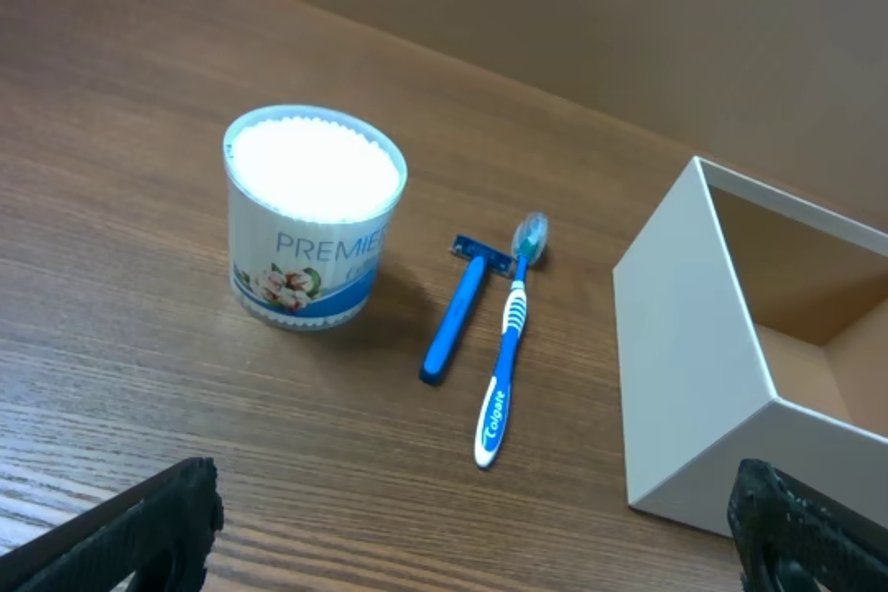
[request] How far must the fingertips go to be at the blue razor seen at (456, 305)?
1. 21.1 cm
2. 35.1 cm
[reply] 1.
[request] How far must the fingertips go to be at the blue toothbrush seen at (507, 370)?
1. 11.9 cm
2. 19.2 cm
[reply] 2.
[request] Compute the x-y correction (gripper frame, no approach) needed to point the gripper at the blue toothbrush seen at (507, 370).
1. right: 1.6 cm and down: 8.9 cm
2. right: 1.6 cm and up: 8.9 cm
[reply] 1.
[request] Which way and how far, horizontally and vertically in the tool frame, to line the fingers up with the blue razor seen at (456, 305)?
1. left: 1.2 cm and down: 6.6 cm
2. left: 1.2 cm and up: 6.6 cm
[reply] 1.
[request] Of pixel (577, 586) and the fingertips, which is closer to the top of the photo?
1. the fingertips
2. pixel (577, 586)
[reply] 1.
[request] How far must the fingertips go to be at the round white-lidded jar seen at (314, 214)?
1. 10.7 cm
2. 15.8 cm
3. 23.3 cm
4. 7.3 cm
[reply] 2.
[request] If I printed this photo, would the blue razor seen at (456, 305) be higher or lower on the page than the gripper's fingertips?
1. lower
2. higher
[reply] 2.
